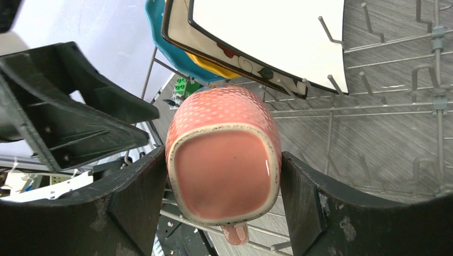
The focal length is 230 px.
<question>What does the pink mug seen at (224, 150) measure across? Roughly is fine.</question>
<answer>6 cm wide.</answer>
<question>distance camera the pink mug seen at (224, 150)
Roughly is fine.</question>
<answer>10 cm.</answer>
